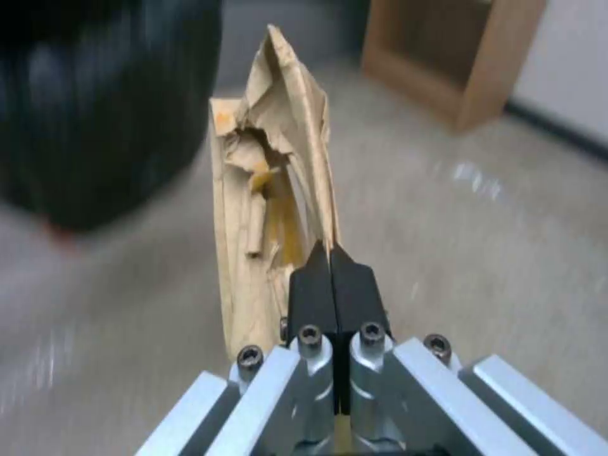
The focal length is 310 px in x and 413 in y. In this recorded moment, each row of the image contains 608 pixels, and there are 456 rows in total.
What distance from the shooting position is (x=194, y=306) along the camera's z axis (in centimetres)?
43.2

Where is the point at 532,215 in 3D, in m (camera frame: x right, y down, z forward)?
(0.509, -0.014, 0.682)

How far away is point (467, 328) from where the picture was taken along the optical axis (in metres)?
0.464

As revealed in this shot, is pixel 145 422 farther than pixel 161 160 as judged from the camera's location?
Yes

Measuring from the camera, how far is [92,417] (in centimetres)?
32.8

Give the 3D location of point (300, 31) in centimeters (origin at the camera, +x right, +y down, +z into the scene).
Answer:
(-0.8, -46.7, 100.6)

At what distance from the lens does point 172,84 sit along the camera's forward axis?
227mm

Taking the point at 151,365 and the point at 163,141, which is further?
the point at 151,365

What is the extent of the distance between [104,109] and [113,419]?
25.8 centimetres

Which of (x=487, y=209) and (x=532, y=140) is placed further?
(x=532, y=140)

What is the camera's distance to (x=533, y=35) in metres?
0.943

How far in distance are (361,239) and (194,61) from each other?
0.398m

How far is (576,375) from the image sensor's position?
1.424 feet

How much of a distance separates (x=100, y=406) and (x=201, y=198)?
12.22 inches

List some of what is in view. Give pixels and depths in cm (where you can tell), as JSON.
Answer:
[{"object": "bin", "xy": [95, 108], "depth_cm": 20.2}, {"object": "paper", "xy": [272, 209]}]

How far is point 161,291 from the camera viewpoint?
0.443 meters

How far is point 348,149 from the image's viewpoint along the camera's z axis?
77.5 centimetres

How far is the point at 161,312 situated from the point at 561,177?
38.54 inches
